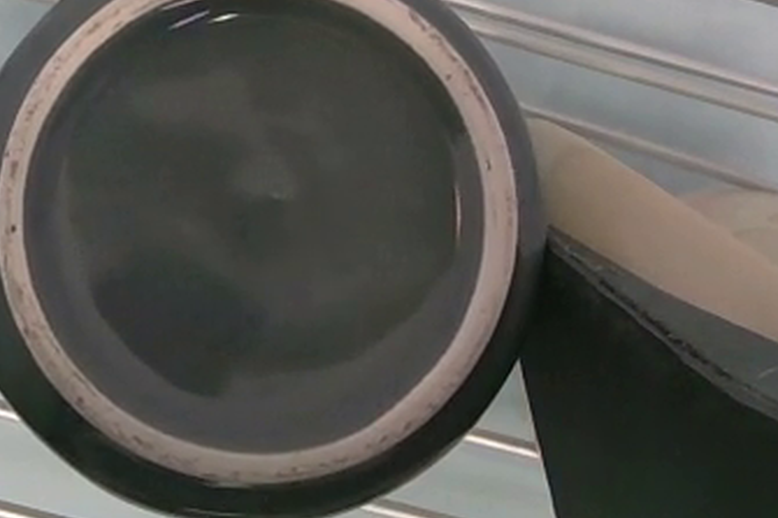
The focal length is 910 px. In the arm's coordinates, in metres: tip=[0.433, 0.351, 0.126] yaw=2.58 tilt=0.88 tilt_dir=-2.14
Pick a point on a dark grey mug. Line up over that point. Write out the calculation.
Dark grey mug: at (258, 214)
Going straight down, the gripper lands at: (248, 240)
Gap right in the picture ≈ 0.002 m
Gap up in the picture ≈ 0.006 m
Picture right, in the arm's axes = (cos(yaw), sin(yaw)) = (cos(2.58), sin(2.58)) = (-0.846, 0.533)
Picture up, in the arm's axes = (-sin(yaw), cos(yaw)) = (-0.533, -0.846)
Move = gap right × picture right + gap up × picture up = 0.002 × (-0.846, 0.533) + 0.006 × (-0.533, -0.846) = (-0.005, -0.004) m
Goal = tip + move = (0.433, 0.351) + (-0.005, -0.004) = (0.428, 0.347) m
Distance to move = √((-0.005)² + (-0.004)²) = 0.006 m
Already lined up (within 0.02 m)? 0.006 < 0.02, so yes
